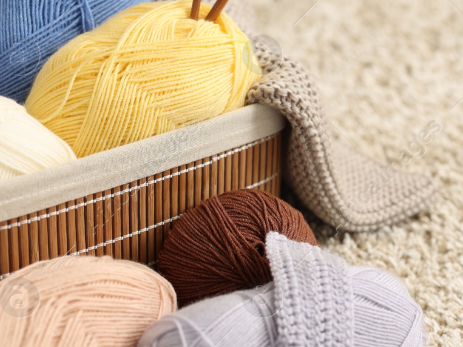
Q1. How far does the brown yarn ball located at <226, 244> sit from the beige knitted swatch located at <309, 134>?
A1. about 8.5 cm

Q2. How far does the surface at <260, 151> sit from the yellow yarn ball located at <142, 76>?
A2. about 8.2 cm

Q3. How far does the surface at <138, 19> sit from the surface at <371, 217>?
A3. about 18.3 cm

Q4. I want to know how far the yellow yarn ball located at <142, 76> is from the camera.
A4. about 63.0 cm

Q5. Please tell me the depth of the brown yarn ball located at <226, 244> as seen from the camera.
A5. about 62.2 cm

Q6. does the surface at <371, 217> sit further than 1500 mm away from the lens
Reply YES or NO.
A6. NO

